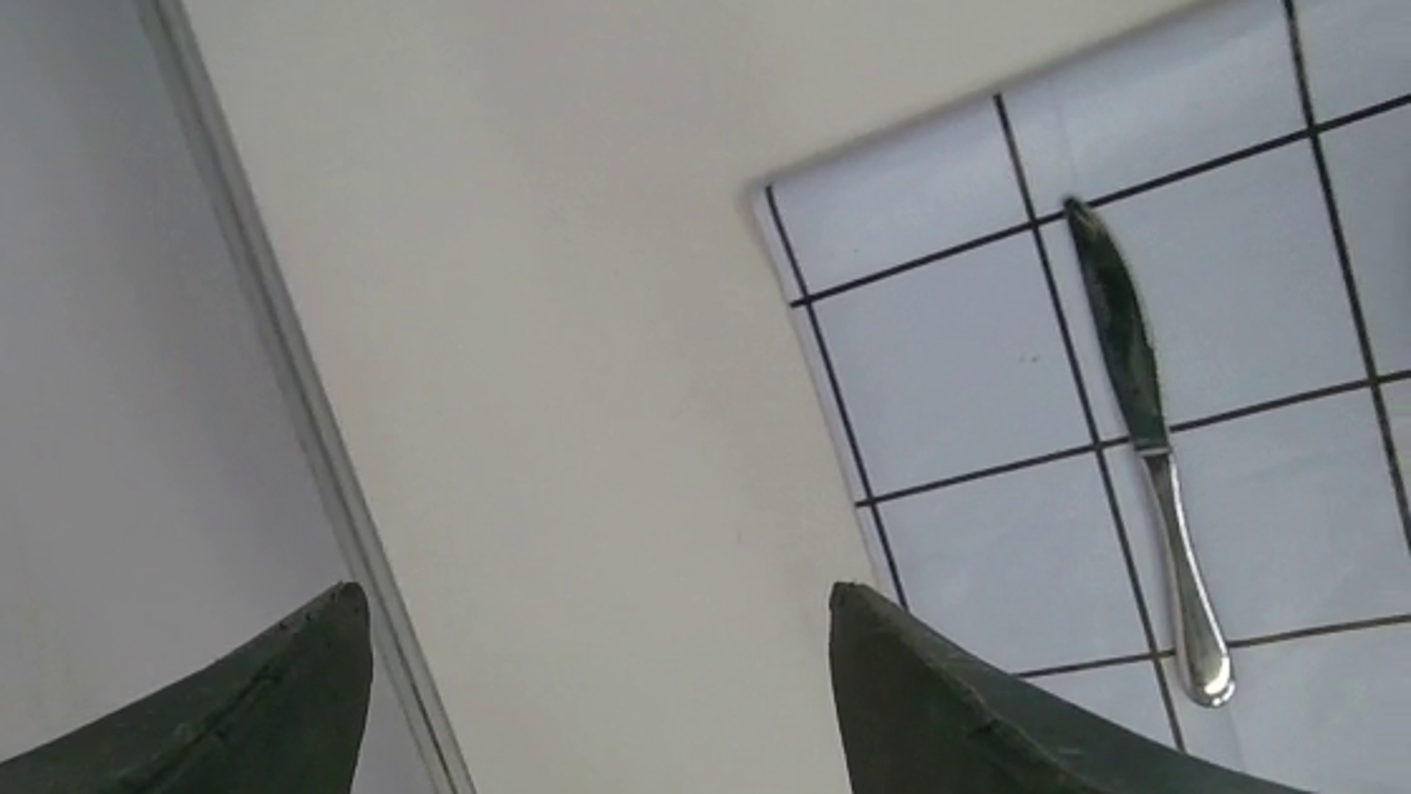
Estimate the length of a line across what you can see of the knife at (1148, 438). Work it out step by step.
Real span ≈ 18.5 cm
Opposite edges: (1091, 210), (1215, 704)
Span in pixels = sqrt((1215 - 1091)^2 + (704 - 210)^2) = 509 px
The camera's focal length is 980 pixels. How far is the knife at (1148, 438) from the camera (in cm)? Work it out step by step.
Distance from the camera = focal length * real span / span in pixels = 980 * 18.5 / 509 = 35.6 cm
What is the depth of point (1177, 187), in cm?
32.0
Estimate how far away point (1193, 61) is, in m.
0.31
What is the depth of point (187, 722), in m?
0.09
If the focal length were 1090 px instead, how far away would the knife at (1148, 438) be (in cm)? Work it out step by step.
Distance from the camera = focal length * real span / span in pixels = 1090 * 18.5 / 509 = 39.6 cm
